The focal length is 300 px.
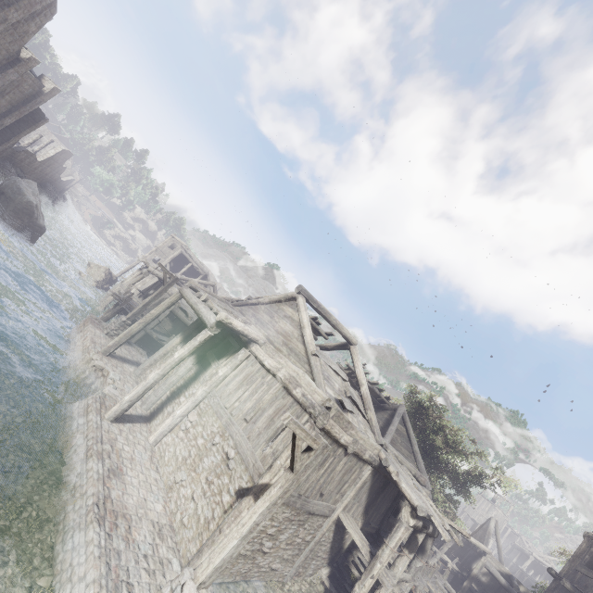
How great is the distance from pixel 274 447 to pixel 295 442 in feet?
12.0

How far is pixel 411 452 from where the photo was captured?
19734 mm

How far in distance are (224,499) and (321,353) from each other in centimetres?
556

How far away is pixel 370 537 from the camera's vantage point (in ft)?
46.9

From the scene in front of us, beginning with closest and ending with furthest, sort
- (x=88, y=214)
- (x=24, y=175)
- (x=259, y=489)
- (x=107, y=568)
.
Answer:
1. (x=107, y=568)
2. (x=259, y=489)
3. (x=24, y=175)
4. (x=88, y=214)

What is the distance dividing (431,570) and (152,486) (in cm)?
1506

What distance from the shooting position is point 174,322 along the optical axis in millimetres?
24062

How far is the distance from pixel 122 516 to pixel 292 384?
227 inches

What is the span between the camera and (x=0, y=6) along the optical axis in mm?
18953

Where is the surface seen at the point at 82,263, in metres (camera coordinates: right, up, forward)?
(-24.85, 3.81, 34.34)

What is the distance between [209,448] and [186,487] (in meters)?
1.27

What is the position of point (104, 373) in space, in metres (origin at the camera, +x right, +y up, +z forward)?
(-8.53, -3.43, 13.15)

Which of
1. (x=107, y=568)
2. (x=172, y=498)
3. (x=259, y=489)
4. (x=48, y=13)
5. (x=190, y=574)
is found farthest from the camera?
(x=48, y=13)

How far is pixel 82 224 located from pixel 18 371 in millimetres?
59470

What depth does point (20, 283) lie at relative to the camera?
16.6 metres

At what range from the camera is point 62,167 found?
1871 inches

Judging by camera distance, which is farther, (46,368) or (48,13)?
(48,13)

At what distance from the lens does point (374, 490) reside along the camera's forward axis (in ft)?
43.3

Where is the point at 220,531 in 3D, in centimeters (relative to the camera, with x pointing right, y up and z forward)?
(-208, -646, 815)

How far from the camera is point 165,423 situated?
1162cm

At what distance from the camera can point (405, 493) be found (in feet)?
36.4

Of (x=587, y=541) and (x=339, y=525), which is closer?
(x=339, y=525)

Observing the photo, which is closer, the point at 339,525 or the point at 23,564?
the point at 23,564
